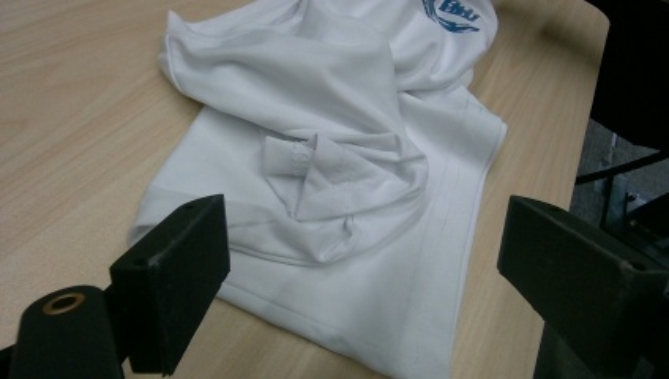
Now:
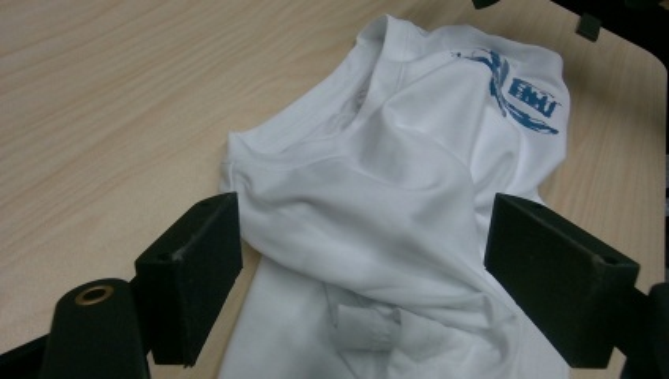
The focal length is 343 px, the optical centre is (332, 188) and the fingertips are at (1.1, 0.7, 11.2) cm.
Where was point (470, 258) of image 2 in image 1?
[387, 114]
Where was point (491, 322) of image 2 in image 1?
[401, 157]
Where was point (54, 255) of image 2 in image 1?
[15, 86]
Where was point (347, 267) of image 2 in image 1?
[274, 107]
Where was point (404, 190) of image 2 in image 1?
[322, 45]
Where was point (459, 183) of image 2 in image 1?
[377, 50]
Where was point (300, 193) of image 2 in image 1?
[229, 52]
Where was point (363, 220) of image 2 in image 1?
[286, 74]
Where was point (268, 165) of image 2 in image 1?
[204, 37]
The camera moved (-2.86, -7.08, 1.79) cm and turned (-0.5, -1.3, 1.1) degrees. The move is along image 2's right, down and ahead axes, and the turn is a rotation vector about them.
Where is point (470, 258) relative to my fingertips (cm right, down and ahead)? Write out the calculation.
Match in image 1: (387, 114)
Lens distortion: small
With the camera's turn undone = (387, 114) rotated by (0.5, 1.3, -1.1) degrees = (394, 109)
Shift in y = 109 - 258 = -149 px
Pixels from centre = 109 - 188 = -79 px
Depth = (focal length * move down - pixels from centre * move ahead) / shift = (343 * (-7.08) - (-79) * 1.79) / (-149) = (-2428.44 - (-141.41)) / (-149) = -2287.03 / (-149) = 15.3 cm
Right of the camera = (x - centre x) * depth / focal length = (470 - 332) * 15.3 / 343 = 6.2 cm
Down from the camera = (y - centre y) * depth / focal length = (258 - 188) * 15.3 / 343 = 3.1 cm
Offset = (right, down, depth) - fingertips = (6.2, 3.1, 15.3) - (1.1, 0.7, 11.2) = (5.1, 2.4, 4.1) cm
Between the fingers? no
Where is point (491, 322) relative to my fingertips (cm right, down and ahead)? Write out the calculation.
Match in image 1: (401, 157)
Lens distortion: small
With the camera's turn undone = (401, 157) rotated by (0.5, 1.3, -1.1) degrees = (409, 152)
Shift in y = 152 - 322 = -170 px
Pixels from centre = 152 - 188 = -36 px
Depth = (focal length * move down - pixels from centre * move ahead) / shift = (343 * (-7.08) - (-36) * 1.79) / (-170) = (-2428.44 - (-64.44)) / (-170) = -2364 / (-170) = 13.9 cm
Right of the camera = (x - centre x) * depth / focal length = (491 - 332) * 13.9 / 343 = 6.4 cm
Down from the camera = (y - centre y) * depth / focal length = (322 - 188) * 13.9 / 343 = 5.4 cm
Offset = (right, down, depth) - fingertips = (6.4, 5.4, 13.9) - (1.1, 0.7, 11.2) = (5.3, 4.7, 2.7) cm
Between the fingers? no
